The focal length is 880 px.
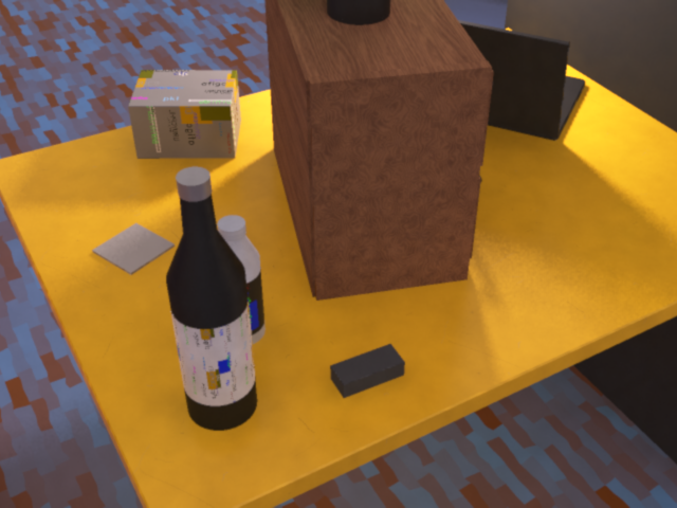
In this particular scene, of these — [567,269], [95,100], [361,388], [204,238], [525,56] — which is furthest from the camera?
[95,100]

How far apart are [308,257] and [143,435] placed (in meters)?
0.299

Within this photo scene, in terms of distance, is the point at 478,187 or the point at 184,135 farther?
the point at 184,135

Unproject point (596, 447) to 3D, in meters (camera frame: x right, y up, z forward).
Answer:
(0.506, -0.380, 1.714)

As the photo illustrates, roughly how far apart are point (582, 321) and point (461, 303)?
5.89 inches

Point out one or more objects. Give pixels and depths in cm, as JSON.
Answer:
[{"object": "bottle", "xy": [211, 313], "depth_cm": 84.0}, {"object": "tile", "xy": [133, 249], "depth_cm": 118.1}, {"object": "box", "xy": [185, 114], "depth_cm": 130.9}]

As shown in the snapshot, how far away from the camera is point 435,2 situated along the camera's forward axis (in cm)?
107.6

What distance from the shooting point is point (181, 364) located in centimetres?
91.0

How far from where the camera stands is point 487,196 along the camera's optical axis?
127.9cm

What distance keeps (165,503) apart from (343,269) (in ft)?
1.158

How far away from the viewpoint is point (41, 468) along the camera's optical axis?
1690mm

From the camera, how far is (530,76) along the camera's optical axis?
1.314m

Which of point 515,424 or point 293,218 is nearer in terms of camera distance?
point 293,218

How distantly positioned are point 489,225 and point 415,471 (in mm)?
642

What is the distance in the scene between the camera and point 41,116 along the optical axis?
2.697m

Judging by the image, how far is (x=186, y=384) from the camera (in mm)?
922

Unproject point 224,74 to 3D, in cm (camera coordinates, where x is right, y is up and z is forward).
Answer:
(-17.6, 27.8, 137.7)

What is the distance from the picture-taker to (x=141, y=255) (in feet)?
3.841
